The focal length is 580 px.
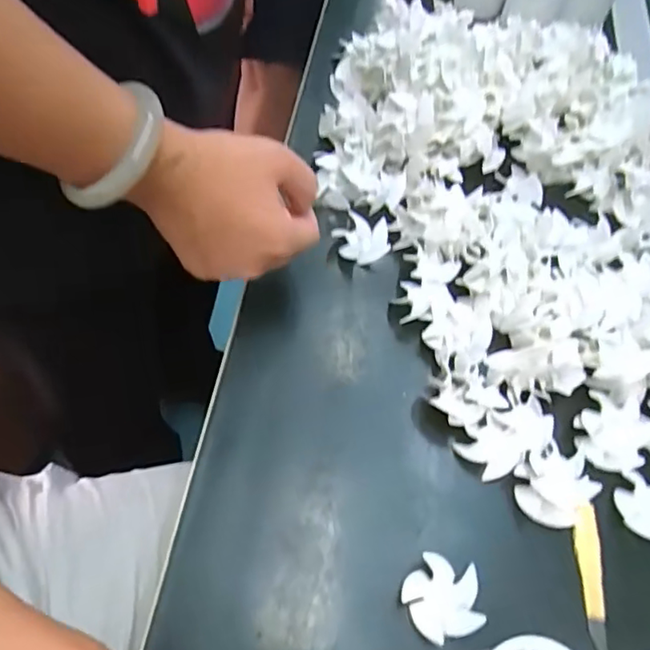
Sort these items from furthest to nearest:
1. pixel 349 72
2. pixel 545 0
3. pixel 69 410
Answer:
pixel 69 410 > pixel 545 0 > pixel 349 72

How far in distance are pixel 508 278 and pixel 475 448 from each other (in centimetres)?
11.6

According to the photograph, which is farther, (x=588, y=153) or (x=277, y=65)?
(x=277, y=65)

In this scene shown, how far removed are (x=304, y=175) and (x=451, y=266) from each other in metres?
0.138

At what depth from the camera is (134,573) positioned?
1.452 feet

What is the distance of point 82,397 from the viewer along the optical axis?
0.745 meters

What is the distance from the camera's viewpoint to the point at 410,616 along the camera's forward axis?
1.017 feet

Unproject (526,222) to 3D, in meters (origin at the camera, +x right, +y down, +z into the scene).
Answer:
(0.150, -0.076, 0.441)

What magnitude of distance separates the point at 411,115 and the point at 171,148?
0.210 metres

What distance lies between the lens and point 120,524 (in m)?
0.466

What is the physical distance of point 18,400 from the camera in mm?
710

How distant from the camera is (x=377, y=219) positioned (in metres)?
0.441

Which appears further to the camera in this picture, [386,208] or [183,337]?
[183,337]

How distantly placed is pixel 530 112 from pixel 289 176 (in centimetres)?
22.1

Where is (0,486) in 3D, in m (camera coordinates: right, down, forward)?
(-0.278, 0.139, 0.483)

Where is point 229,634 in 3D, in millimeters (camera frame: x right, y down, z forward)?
(-53, 171, 314)

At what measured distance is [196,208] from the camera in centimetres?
32.1

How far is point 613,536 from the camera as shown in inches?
13.79

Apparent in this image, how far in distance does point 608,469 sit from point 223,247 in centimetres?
26.8

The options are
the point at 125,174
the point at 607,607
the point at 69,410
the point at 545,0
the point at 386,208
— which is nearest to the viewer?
the point at 125,174

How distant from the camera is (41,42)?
0.238 meters

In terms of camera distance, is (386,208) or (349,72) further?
(349,72)

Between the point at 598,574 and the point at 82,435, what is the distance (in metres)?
0.652
